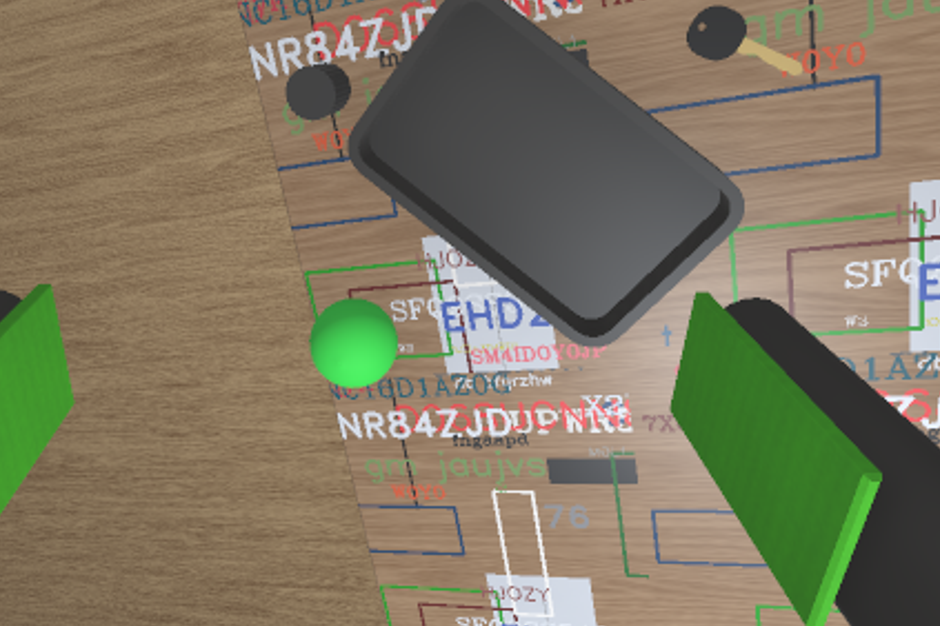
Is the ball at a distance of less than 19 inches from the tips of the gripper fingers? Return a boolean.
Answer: True
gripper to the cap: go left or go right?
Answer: Left.
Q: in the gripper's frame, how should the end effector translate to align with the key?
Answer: 7.3 inches right, then 0.5 inches up.
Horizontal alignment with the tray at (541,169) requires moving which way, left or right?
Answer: Right.
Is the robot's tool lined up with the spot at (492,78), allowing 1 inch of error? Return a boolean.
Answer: False
